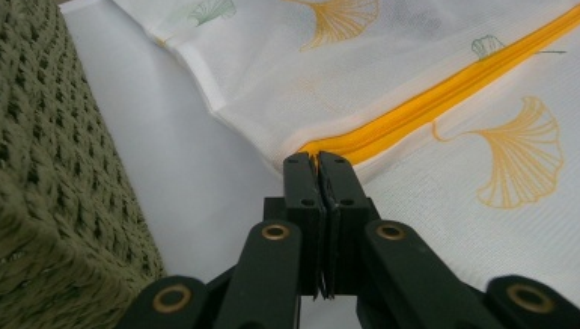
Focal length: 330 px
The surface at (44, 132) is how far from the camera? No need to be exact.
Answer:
Looks like 0.10 m.
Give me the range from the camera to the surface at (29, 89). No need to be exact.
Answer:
Depth: 0.11 m.
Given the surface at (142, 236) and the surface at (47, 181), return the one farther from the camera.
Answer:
The surface at (142, 236).
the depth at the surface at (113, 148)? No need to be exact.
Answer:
Maybe 0.19 m.
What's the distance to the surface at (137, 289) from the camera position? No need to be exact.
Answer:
I'd estimate 0.10 m.
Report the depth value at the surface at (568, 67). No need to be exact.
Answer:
It's 0.19 m away.
